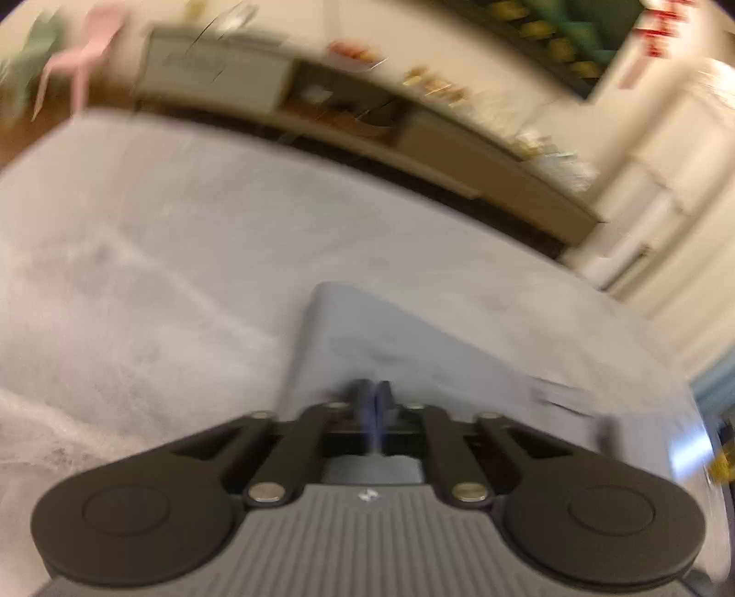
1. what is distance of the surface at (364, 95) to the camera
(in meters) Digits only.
1.275
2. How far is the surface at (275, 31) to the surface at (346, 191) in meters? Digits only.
1.344
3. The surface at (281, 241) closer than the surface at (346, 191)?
yes
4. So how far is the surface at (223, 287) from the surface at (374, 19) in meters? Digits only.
1.485
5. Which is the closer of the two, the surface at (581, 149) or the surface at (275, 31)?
surface at (275, 31)
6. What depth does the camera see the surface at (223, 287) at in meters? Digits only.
0.193
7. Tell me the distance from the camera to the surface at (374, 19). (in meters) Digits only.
1.041
